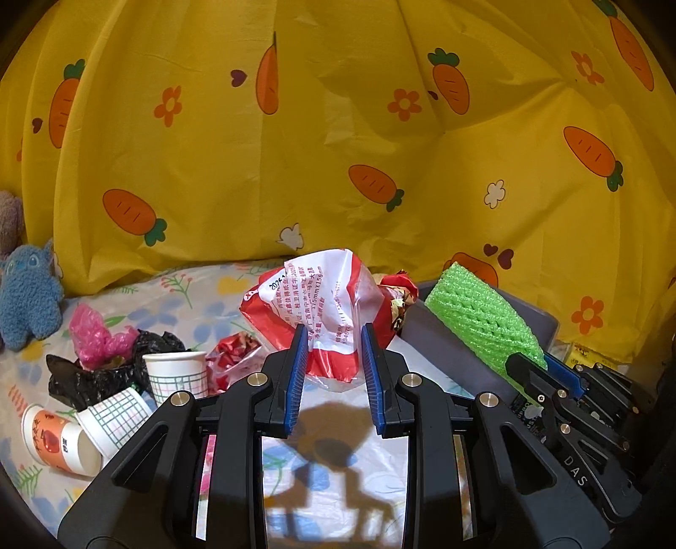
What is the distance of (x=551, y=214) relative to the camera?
0.39 meters

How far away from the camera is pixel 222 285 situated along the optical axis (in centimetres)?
44.1

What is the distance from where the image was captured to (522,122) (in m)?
0.38

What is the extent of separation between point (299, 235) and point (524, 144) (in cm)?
53.7

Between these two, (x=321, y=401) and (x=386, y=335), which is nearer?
(x=386, y=335)

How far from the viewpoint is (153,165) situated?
1.234ft

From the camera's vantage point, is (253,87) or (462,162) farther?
(462,162)

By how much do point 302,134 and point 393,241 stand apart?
37.1cm

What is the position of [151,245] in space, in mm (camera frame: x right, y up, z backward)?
(-387, 50, -443)

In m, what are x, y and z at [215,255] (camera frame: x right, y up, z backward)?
(-0.245, 0.028, -0.487)

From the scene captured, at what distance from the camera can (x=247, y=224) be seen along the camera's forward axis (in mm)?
452

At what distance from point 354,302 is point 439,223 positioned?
0.59 meters

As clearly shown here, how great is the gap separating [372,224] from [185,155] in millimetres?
464

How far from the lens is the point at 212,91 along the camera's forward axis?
312mm

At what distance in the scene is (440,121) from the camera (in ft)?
1.77

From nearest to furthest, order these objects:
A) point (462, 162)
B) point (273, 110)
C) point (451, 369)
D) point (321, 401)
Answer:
point (321, 401)
point (451, 369)
point (273, 110)
point (462, 162)

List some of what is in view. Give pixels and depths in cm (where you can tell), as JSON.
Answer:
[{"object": "sleeve", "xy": [482, 316], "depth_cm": 14.3}, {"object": "black bag", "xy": [85, 380]}]

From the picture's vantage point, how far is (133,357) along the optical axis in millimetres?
227
